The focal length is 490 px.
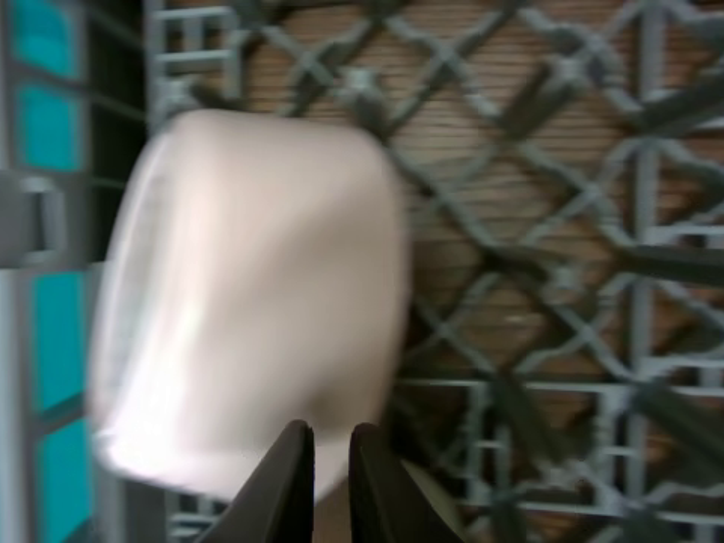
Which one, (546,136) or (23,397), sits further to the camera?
(546,136)

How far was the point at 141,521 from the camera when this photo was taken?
20.1 centimetres

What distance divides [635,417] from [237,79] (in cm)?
22.2

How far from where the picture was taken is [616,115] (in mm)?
203

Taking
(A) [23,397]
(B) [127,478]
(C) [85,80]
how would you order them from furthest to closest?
(B) [127,478], (C) [85,80], (A) [23,397]

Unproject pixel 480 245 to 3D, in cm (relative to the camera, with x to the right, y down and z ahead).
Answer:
(5.1, -1.1, 21.5)

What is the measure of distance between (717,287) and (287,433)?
191 mm

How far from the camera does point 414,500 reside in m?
0.064

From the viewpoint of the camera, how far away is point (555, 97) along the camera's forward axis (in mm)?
201

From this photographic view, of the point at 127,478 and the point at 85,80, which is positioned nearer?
the point at 85,80

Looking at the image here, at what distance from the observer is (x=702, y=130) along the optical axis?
198 millimetres

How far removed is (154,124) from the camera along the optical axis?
0.212 meters

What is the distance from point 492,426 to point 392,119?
0.139 metres

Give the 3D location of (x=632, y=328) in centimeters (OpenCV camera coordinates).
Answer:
(11.0, 2.3, 20.6)

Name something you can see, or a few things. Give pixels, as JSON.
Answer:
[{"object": "pale bowl", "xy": [252, 294]}]

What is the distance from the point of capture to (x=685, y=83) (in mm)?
198

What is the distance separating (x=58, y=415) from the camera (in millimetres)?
160

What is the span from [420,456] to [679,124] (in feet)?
0.541
